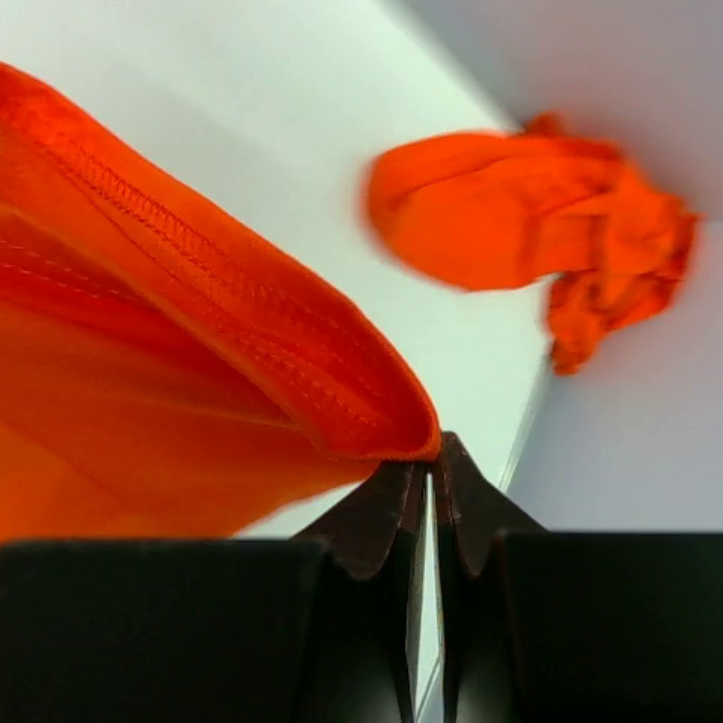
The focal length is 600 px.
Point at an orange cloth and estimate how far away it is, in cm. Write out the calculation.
Pixel: (478, 210)
Endpoints: (481, 289), (588, 141)
Span in the image = √((588 − 481)² + (289 − 141)²) = 183 px
True span ≈ 15.0 cm
Depth = focal length × true span / span in the image = 600 × 15.0 / 183 = 49.2 cm
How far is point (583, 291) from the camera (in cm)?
53.4
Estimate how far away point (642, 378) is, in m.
0.547
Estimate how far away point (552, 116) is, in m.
0.485
